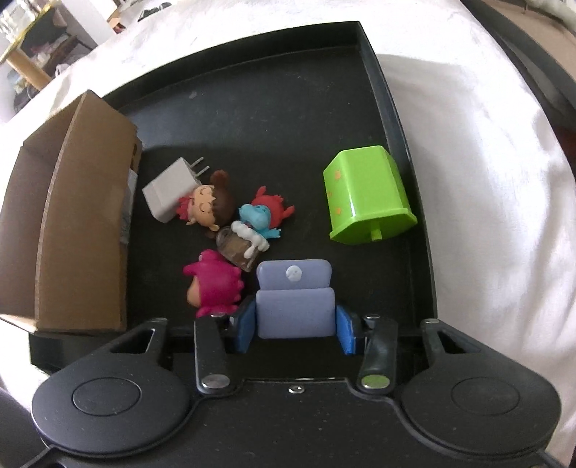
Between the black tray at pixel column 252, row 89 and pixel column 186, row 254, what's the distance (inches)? 6.8
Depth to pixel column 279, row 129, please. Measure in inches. 8.9
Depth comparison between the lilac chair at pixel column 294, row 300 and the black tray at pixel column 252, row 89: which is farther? black tray
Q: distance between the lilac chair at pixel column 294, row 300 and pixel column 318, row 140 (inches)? 5.7
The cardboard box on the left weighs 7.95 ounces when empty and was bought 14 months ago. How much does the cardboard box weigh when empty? The cardboard box weighs 7.95 ounces when empty.
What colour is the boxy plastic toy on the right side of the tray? Bright green
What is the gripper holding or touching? A lilac plastic toy piece
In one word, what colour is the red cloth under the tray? White
